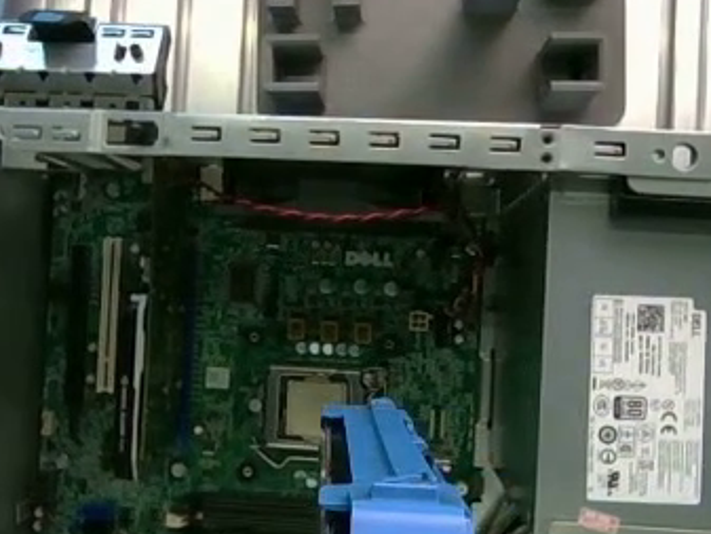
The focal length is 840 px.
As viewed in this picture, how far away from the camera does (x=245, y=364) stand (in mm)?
459

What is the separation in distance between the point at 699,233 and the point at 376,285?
18.6cm

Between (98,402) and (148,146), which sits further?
(98,402)

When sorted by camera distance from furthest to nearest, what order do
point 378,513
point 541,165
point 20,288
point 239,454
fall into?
point 239,454 > point 20,288 > point 541,165 > point 378,513

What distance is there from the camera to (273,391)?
454 mm

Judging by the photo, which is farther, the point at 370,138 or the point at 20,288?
the point at 20,288

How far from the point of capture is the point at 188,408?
454 mm

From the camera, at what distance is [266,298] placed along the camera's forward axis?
18.09 inches

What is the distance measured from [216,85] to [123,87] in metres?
0.134

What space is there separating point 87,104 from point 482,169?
17.5cm

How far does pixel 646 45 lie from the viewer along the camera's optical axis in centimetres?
47.8

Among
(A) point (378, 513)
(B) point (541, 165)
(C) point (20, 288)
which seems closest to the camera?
(A) point (378, 513)

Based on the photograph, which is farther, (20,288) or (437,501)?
(20,288)

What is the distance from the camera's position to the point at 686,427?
1.023 feet

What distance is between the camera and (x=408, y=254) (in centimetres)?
45.8

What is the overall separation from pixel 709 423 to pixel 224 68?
1.052 feet

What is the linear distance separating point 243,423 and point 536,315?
0.194 metres

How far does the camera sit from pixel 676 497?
31.1cm

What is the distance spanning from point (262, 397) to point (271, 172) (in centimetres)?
16.6

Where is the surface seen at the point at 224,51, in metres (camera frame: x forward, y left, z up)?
(0.484, 0.076, 0.124)

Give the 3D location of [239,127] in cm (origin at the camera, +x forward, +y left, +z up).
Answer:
(30.8, 4.3, 5.1)

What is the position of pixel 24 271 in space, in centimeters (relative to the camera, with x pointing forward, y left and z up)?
(43.1, 17.3, -0.2)

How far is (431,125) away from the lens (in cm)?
30.5
